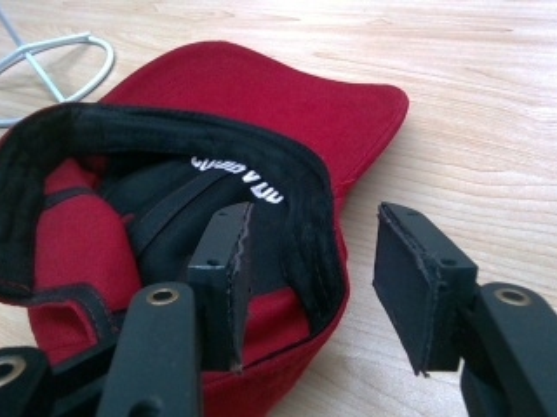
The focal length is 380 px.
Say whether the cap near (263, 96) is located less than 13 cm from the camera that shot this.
No.
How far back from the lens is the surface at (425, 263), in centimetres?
Close to 7.5 cm.
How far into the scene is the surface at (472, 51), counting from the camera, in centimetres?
Depth: 28.0 cm.
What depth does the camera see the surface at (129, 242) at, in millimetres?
Somewhere near 186 mm.
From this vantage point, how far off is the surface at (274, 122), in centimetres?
24.7 cm from the camera.
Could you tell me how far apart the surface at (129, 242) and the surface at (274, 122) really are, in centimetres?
Close to 11.8 cm.
